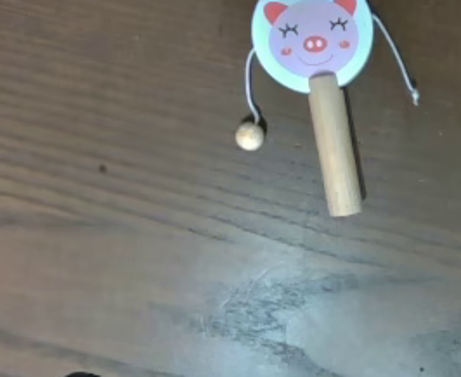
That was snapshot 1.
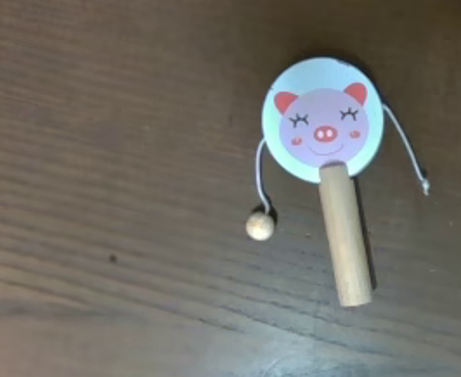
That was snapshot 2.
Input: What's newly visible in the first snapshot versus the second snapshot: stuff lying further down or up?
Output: down
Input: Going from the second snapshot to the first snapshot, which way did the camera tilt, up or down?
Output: down
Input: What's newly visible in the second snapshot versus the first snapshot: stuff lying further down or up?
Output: up
